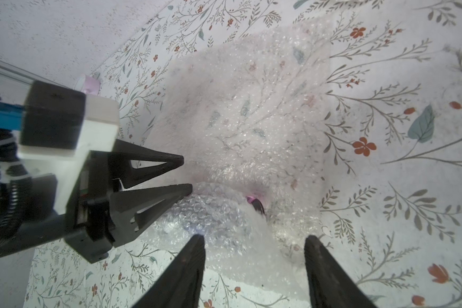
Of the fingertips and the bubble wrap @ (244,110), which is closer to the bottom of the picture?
The fingertips
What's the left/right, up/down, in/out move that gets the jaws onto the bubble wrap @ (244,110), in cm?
Left: 1.6 centimeters, up: 1.2 centimeters, forward: 19.2 centimeters
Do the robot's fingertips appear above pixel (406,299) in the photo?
Yes
